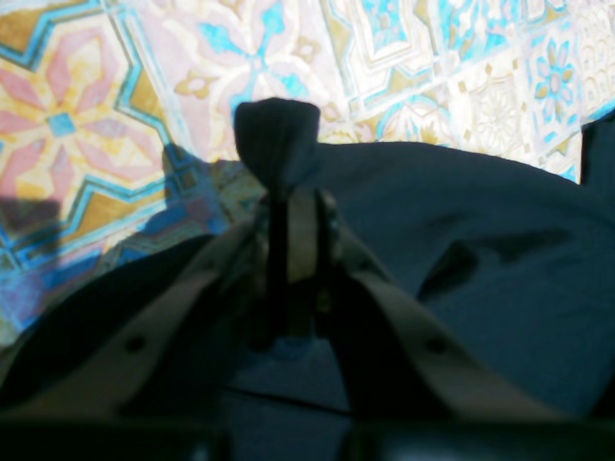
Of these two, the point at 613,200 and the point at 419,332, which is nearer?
the point at 419,332

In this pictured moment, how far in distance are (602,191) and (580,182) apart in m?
0.040

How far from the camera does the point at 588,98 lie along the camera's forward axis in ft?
1.125

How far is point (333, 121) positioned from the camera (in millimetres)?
194

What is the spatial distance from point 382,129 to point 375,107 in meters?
0.014

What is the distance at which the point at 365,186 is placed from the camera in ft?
0.624

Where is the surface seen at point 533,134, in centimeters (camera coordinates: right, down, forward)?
(18.8, -8.0, 29.6)

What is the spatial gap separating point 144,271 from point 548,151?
13.14 inches

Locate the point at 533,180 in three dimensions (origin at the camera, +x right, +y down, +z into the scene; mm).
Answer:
(173, -38, 273)

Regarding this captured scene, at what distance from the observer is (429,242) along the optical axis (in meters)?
0.225

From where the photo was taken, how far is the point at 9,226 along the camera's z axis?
0.125 metres

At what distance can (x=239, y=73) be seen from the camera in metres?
0.166

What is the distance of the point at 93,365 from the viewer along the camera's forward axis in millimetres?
61

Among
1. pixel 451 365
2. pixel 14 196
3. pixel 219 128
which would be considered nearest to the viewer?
pixel 451 365

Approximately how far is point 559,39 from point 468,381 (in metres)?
0.366

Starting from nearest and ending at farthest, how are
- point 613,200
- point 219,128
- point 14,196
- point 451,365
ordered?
point 451,365 < point 14,196 < point 219,128 < point 613,200

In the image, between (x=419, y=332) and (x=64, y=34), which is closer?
(x=419, y=332)

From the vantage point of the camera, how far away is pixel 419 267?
0.221 m

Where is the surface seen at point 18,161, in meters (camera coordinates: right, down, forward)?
(-0.108, -0.026, 0.126)

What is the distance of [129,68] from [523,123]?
0.288 m

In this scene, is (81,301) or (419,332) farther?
(81,301)

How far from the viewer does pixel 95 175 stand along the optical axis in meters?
0.138

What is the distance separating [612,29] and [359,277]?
462 millimetres
